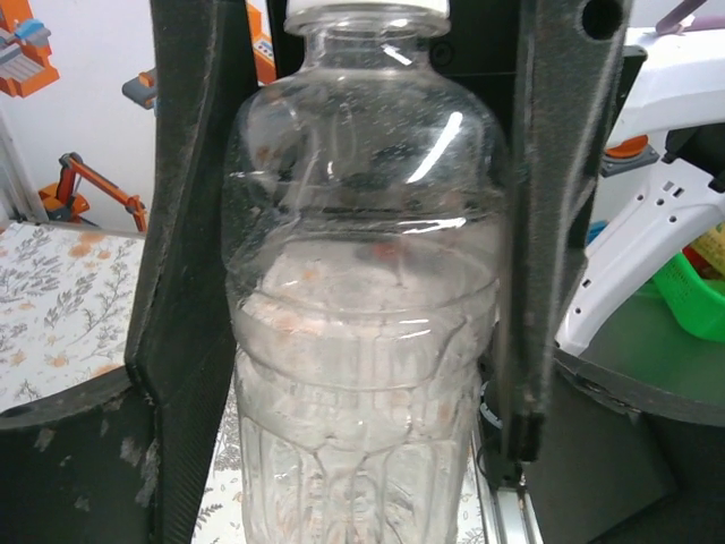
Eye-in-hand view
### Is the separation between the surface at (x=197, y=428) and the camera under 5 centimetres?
No.

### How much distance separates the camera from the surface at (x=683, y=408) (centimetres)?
It's 7.4 centimetres away.

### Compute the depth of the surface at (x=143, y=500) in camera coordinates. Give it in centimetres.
I'd say 8.8 centimetres.

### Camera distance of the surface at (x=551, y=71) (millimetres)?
Roughly 77 millimetres.

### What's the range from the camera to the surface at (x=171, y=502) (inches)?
Around 3.9 inches.

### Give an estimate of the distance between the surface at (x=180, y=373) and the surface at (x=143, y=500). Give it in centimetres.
Close to 2.7 centimetres.

